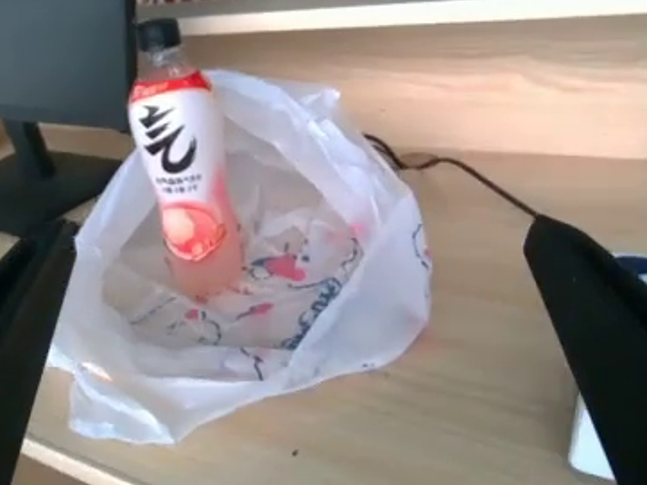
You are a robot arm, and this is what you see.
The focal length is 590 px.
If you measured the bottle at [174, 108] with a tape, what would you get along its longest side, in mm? approx. 208mm
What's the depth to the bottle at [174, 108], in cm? approx. 40.5cm
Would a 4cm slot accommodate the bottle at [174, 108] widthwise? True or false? false
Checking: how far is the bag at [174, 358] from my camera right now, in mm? approx. 391mm
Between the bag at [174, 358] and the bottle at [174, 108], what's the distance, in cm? approx. 17.1cm
